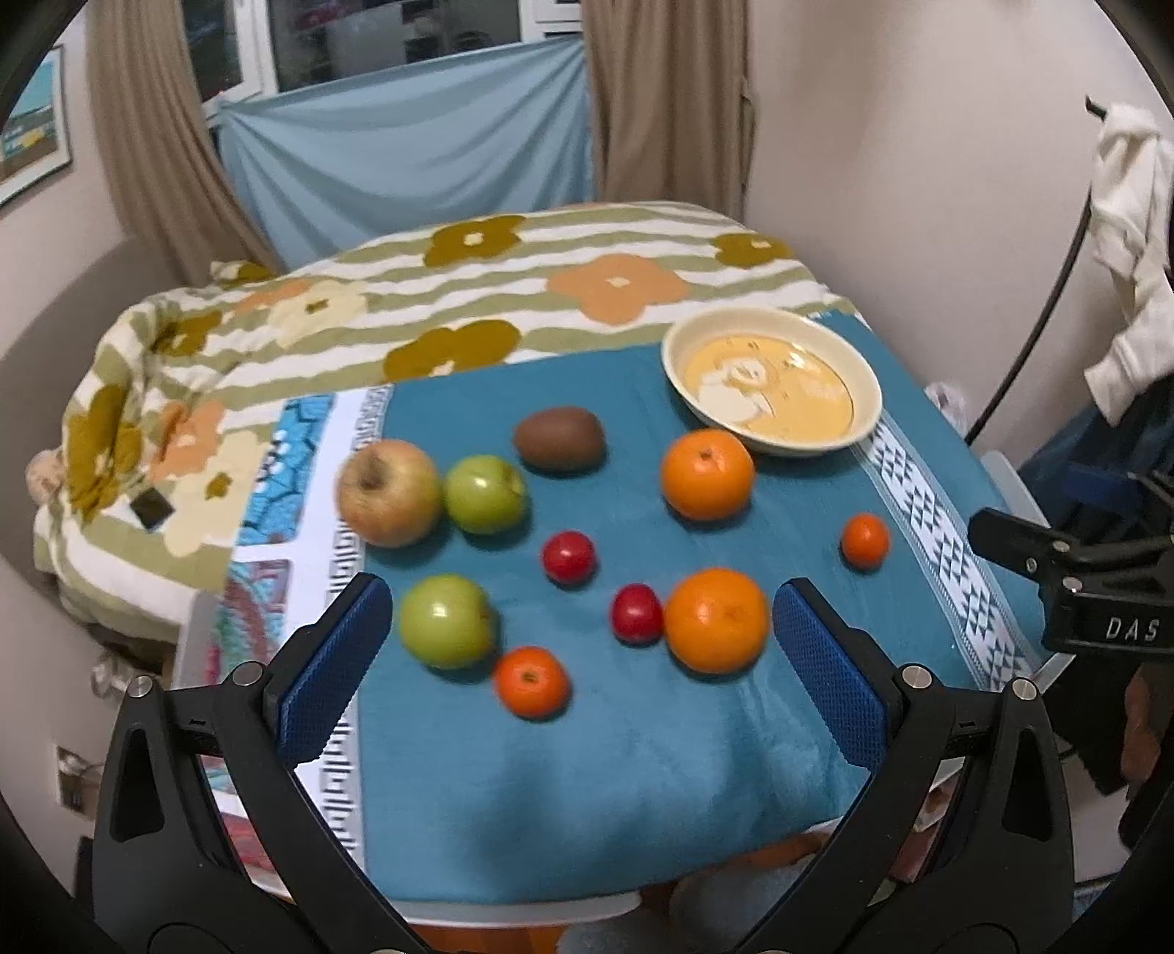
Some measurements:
(1) Is the kiwi less than 10 centimeters wide from edge to edge?
Solution: yes
(2) Quick one: in the image, is the kiwi down or up from the teal cloth at (587, 741)?
Solution: up
(3) In the image, to move the teal cloth at (587, 741) to the yellow-red apple, is the direction down or up?
Solution: up
(4) In terms of the image's left and right, which way does the cream bowl at (866, 382) go to reach the kiwi?
Solution: left
(5) With the yellow-red apple as the goal, is the required motion of the teal cloth at (587, 741) to the left or to the right in the image?
Solution: left
(6) To be at the teal cloth at (587, 741), must the cream bowl at (866, 382) go farther from the camera or closer to it?
Solution: closer
